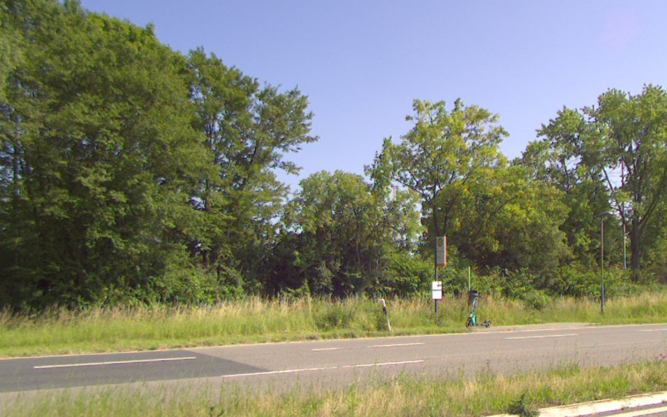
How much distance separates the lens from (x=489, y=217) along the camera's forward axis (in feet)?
132

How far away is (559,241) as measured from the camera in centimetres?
4381

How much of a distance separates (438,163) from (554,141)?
540 inches

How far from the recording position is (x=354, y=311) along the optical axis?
22.0 metres

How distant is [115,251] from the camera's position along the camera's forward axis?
2668 centimetres

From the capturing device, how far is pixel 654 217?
166 feet

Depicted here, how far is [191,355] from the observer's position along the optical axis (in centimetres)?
1325

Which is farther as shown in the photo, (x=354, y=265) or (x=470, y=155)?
(x=470, y=155)

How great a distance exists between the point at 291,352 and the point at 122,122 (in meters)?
15.2

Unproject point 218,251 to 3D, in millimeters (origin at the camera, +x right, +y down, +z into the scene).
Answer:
(-5618, 2077, 30884)

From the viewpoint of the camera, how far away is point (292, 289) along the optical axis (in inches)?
1169

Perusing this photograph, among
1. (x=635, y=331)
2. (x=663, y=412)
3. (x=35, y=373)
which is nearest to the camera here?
(x=663, y=412)

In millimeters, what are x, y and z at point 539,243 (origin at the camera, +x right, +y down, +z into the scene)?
(16974, 2754, 50346)

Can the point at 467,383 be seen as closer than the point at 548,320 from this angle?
Yes

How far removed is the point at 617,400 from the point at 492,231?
117 feet

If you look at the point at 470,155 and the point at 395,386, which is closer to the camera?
the point at 395,386

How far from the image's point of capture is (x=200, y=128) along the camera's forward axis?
31.3 meters

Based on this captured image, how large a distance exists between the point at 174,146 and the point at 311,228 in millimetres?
7552

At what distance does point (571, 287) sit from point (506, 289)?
627 centimetres

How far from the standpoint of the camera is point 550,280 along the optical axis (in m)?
42.4

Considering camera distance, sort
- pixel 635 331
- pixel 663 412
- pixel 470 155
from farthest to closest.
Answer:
pixel 470 155, pixel 635 331, pixel 663 412

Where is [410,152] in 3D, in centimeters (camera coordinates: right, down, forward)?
(473, -324, 3807)

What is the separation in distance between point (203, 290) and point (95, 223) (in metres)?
6.20
